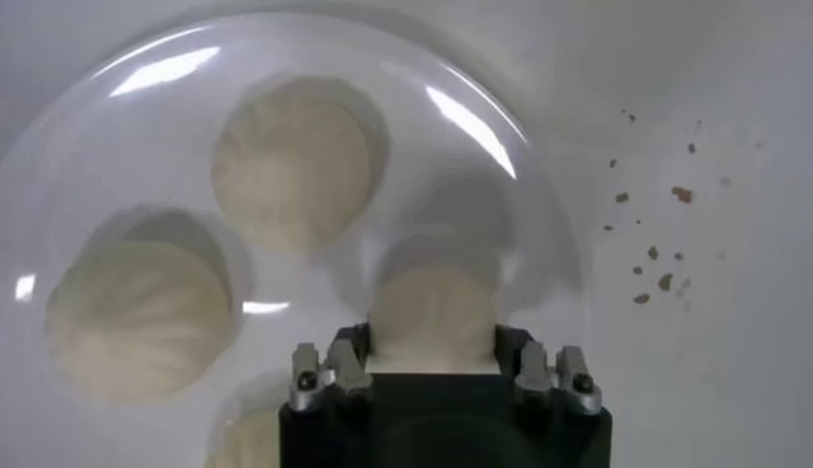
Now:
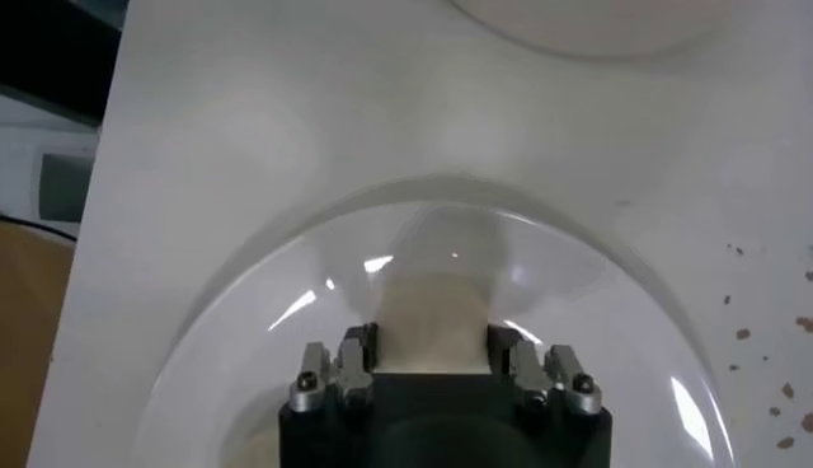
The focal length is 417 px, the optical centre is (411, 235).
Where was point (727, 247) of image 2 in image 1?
[621, 112]
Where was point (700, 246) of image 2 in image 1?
[597, 108]
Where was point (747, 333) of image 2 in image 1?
[626, 197]
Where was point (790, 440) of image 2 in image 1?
[646, 297]
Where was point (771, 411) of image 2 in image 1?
[634, 270]
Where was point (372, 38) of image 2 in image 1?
out of view
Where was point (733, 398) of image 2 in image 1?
[604, 257]
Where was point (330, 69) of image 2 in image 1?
out of view
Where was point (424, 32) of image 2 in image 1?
out of view
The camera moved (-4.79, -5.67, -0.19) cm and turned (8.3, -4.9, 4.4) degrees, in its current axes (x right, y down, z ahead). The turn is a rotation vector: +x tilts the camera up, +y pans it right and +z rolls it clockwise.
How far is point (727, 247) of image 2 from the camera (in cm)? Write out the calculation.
Match in image 1: (621, 112)
Lens distortion: small
With the camera's turn undone = (621, 112) rotated by (-8.3, 4.9, -4.4) degrees = (651, 154)
Disparity in y = 154 − 247 = -93 px
Pixels from centre = 154 − 235 = -81 px
Depth = (focal length × move down − pixels from centre × move ahead) / disparity = (417 × (-5.67) − (-81) × (-0.19)) / (-93) = (-2364.39 − 15.39) / (-93) = -2379.78 / (-93) = 25.6 cm
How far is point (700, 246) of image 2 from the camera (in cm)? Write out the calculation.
Match in image 1: (597, 108)
Lens distortion: small
With the camera's turn undone = (597, 108) rotated by (-8.3, 4.9, -4.4) degrees = (626, 153)
Disparity in y = 153 − 246 = -93 px
Pixels from centre = 153 − 235 = -82 px
Depth = (focal length × move down − pixels from centre × move ahead) / disparity = (417 × (-5.67) − (-82) × (-0.19)) / (-93) = (-2364.39 − 15.58) / (-93) = -2379.97 / (-93) = 25.6 cm
